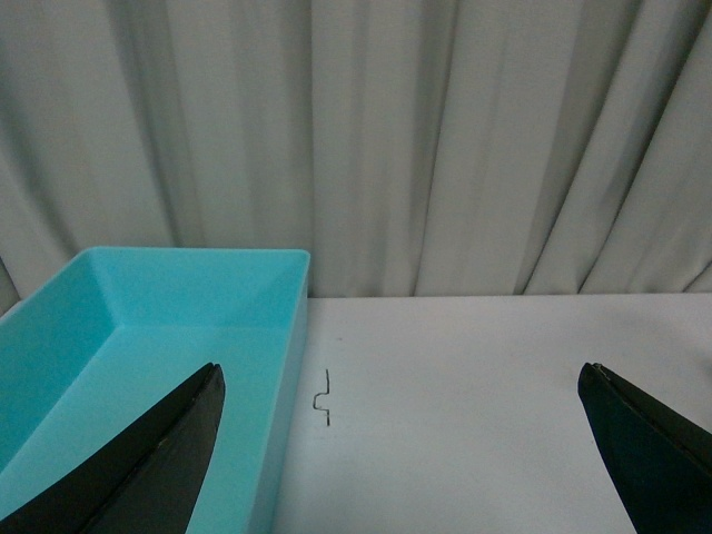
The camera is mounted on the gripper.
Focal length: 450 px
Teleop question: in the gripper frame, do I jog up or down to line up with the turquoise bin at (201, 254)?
down
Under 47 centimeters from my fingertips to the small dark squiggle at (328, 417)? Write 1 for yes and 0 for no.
1
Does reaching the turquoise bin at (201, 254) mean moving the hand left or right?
left
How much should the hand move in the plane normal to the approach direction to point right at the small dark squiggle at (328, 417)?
3.3 centimeters left; 24.6 centimeters down
